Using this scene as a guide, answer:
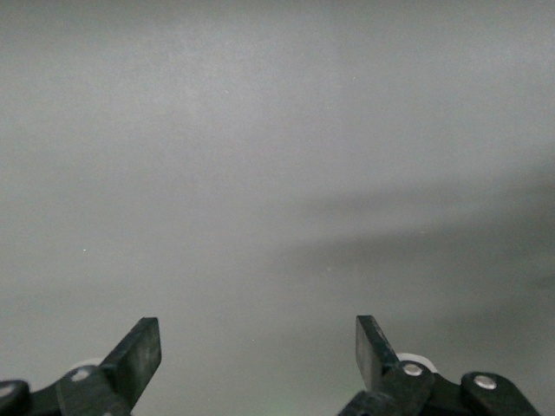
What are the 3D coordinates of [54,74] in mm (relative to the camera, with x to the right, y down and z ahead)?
(-326, -197, 481)

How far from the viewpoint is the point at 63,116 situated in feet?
1.623

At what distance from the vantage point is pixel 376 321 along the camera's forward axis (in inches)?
22.34

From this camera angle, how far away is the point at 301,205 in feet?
1.711

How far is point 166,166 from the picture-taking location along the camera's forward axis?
0.511 m

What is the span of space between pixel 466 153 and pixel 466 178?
38 millimetres

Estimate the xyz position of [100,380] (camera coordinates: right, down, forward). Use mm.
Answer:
(-56, 52, 103)

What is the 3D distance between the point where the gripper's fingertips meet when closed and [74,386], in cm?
8.3

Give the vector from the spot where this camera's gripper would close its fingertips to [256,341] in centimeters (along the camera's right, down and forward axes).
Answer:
(-3.1, 16.3, 41.8)

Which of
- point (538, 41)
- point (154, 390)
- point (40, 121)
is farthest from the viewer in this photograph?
point (154, 390)

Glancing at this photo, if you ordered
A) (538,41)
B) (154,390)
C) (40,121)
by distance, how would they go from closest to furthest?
(538,41) → (40,121) → (154,390)

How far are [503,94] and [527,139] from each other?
78 millimetres

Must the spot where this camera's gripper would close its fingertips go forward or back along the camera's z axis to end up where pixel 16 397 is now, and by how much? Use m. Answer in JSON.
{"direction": "back", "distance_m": 0.069}

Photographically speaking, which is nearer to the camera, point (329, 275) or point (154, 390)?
point (329, 275)

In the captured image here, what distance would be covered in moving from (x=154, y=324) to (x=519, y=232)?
0.575 metres

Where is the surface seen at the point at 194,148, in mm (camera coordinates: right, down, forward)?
(-128, -95, 503)

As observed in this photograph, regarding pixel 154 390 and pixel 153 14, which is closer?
pixel 153 14

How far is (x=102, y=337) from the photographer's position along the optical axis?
58.8 cm

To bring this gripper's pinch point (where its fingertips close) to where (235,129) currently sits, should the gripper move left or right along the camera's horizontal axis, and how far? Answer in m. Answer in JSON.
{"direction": "left", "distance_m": 0.056}

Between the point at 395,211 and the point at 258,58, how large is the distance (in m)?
0.303

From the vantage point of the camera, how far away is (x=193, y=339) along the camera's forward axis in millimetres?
585

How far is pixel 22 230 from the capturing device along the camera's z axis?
1.773 ft

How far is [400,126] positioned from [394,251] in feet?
0.640

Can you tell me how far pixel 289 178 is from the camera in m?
0.511

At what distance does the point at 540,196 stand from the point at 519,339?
250mm

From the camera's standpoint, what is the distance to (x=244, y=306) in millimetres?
567

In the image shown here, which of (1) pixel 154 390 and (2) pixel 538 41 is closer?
(2) pixel 538 41
